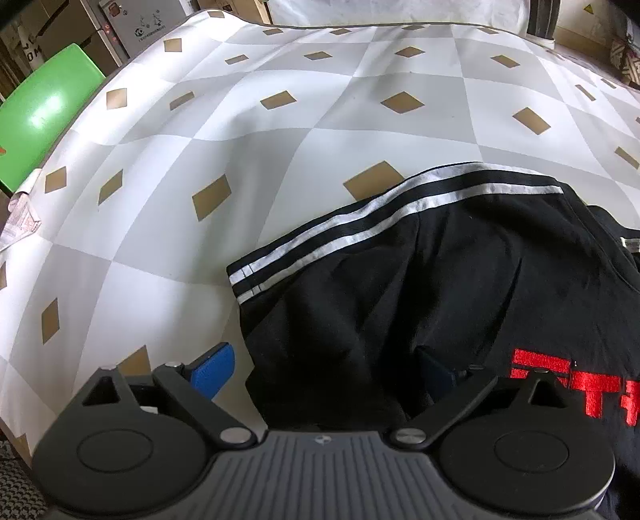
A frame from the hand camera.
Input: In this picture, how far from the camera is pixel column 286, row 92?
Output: About 36.8 cm.
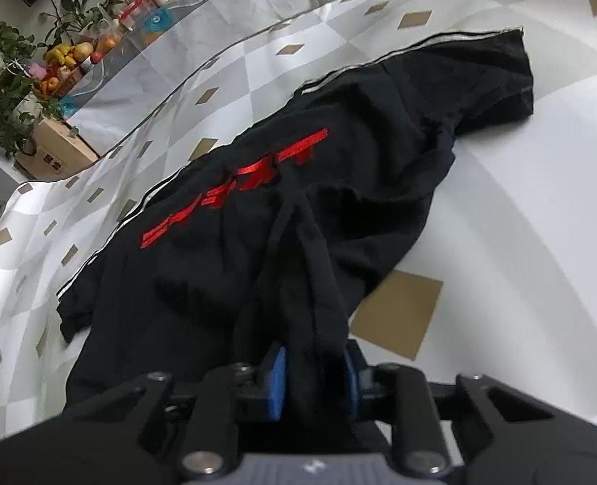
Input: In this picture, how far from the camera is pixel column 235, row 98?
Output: About 56.7 cm.
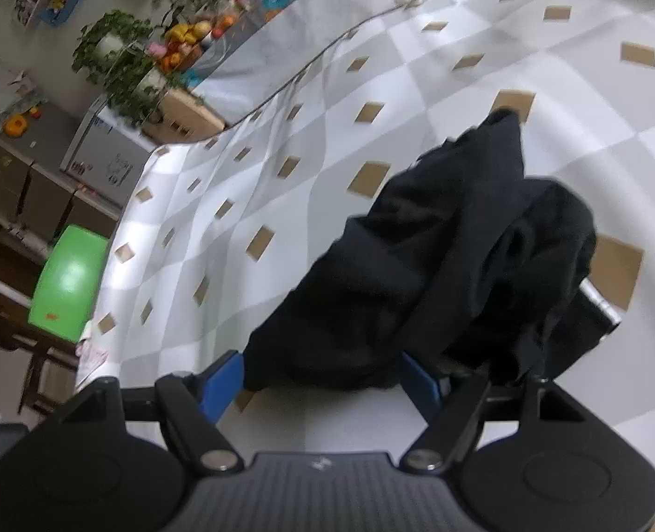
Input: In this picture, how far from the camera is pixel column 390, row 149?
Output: About 36.6 cm.
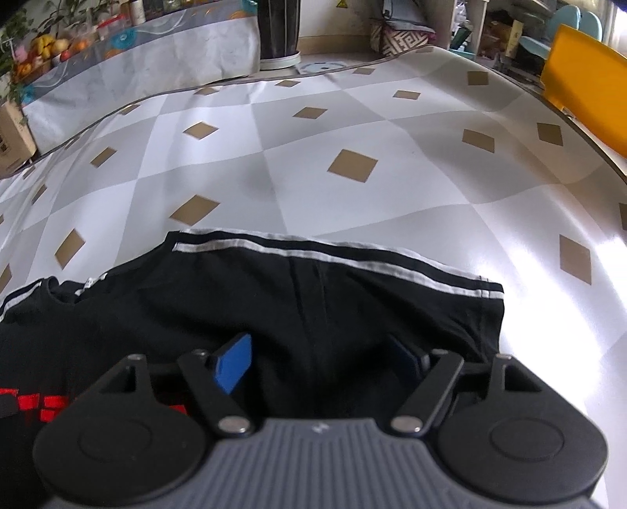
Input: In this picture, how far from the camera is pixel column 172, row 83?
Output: About 102.0 cm.
